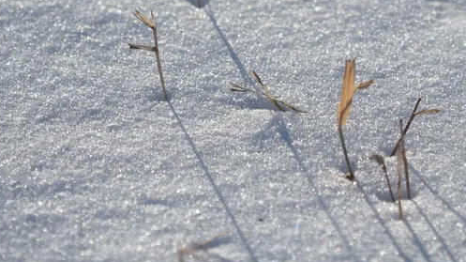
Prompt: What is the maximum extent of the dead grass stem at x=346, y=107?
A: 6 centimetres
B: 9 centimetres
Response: A: 6 centimetres

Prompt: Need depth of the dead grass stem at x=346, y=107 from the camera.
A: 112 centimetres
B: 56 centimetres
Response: B: 56 centimetres

